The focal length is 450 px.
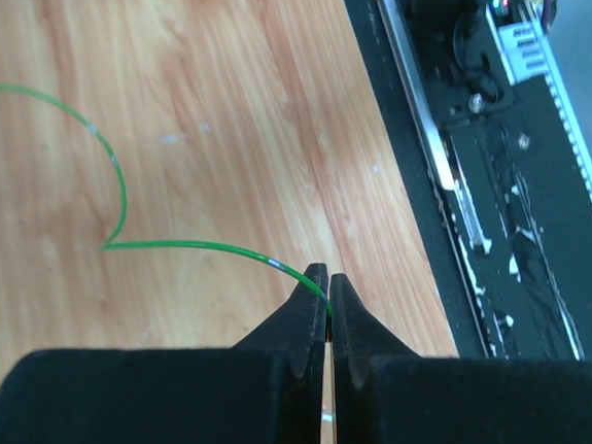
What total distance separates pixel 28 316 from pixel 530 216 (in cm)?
41.4

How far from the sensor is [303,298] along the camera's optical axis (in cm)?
11.4

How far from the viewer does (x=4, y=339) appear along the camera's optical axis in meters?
0.368

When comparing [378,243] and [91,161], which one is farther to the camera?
[91,161]

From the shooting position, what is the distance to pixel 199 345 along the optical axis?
1.170 ft

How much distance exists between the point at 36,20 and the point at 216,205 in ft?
0.776

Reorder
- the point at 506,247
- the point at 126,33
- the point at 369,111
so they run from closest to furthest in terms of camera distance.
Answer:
the point at 506,247
the point at 369,111
the point at 126,33

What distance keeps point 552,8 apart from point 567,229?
0.653ft

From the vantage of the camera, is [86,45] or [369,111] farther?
[86,45]

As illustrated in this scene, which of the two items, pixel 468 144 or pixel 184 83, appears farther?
pixel 184 83

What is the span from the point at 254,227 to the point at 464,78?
0.710 ft

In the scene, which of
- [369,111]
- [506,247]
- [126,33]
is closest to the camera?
[506,247]

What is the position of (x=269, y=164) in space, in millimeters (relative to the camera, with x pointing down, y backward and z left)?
(-48, -375, 21)

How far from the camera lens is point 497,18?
381 millimetres

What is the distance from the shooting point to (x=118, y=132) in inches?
15.30

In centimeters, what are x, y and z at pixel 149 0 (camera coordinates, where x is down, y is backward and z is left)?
(-19.8, -40.6, 13.0)

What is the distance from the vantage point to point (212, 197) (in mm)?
374

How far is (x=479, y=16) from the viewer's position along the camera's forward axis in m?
0.358

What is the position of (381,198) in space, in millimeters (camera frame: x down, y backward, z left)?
(-20, -364, -71)

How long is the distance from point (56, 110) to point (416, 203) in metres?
0.317

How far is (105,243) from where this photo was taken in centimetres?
37.5

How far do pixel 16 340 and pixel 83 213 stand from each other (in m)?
0.111

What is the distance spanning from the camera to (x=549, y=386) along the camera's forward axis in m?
0.032
